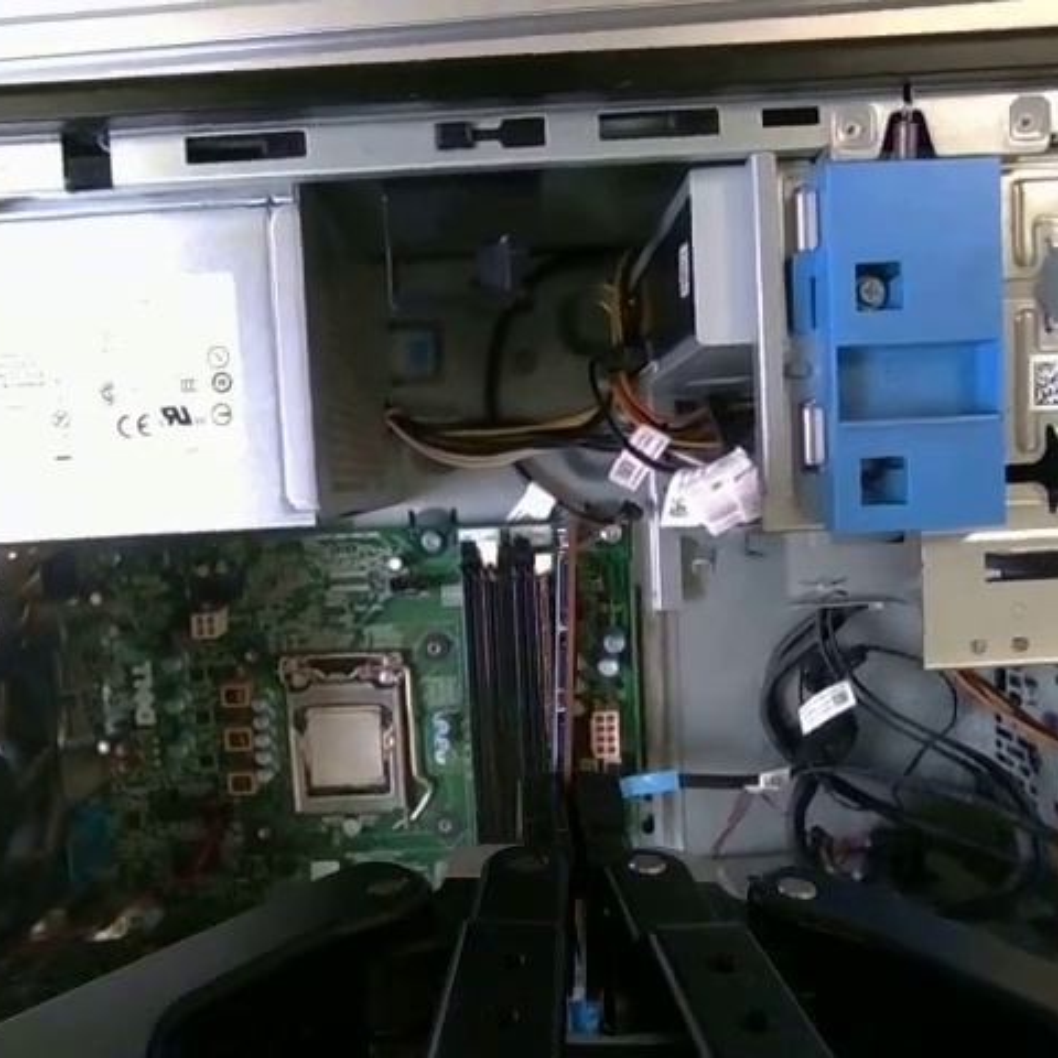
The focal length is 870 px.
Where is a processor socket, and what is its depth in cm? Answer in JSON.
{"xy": [349, 699], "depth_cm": 35.3}
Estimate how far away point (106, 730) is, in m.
0.360
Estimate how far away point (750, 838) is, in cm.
37.4
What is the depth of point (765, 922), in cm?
10.4
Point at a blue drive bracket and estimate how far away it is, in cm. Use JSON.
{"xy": [898, 287], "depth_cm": 19.3}
